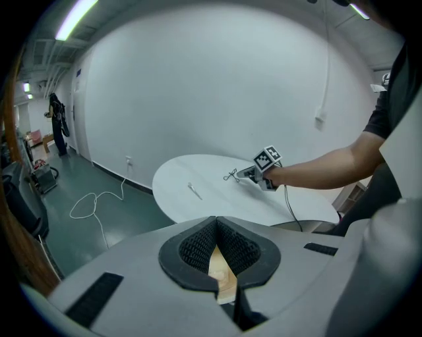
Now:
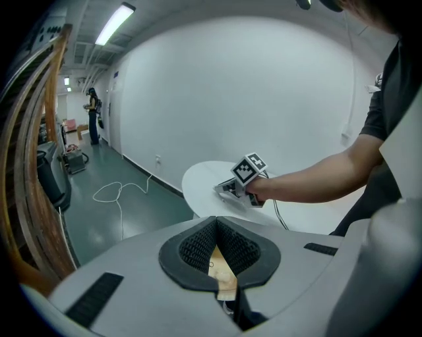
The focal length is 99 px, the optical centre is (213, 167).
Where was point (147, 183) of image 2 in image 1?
[121, 188]
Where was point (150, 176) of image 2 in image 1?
[123, 180]
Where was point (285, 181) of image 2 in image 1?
moved
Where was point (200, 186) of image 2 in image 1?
[173, 185]
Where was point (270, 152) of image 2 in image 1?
[244, 140]
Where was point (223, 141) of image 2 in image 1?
[195, 133]
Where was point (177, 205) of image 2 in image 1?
[154, 207]
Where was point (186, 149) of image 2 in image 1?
[157, 146]
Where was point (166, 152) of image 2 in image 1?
[136, 151]
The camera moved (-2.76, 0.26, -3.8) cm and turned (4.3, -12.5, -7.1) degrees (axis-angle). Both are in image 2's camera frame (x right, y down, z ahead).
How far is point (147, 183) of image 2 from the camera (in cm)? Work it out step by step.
Same point in image 1: (121, 188)
Lens distortion: too large to triangulate
Depth by eye ~ 133.1 cm
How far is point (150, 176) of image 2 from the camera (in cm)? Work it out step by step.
Same point in image 1: (123, 180)
Lens distortion: too large to triangulate
Depth by eye ~ 144.0 cm
